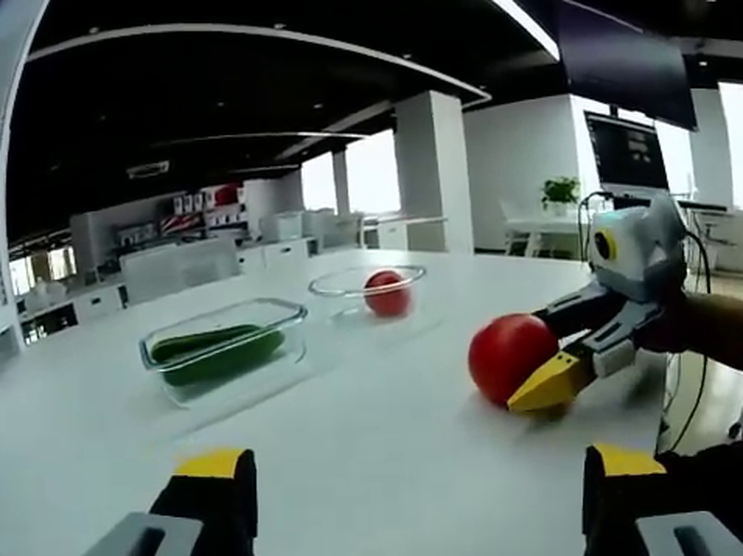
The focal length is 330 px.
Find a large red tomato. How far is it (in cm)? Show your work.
Pixel: (516, 342)
Opposite edges: (476, 383), (540, 319)
Apparent size = √((540 − 476)² + (383 − 319)²) = 91 px
True size ≈ 6.9 cm
Depth = focal length × true size ÷ apparent size = 330 × 6.9 ÷ 91 = 25.0 cm
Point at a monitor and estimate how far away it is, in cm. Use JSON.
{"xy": [622, 66], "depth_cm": 62.7}
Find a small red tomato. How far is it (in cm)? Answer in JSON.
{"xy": [387, 303], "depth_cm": 47.7}
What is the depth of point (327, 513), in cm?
15.6
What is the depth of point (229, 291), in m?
0.792
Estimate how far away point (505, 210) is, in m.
2.679
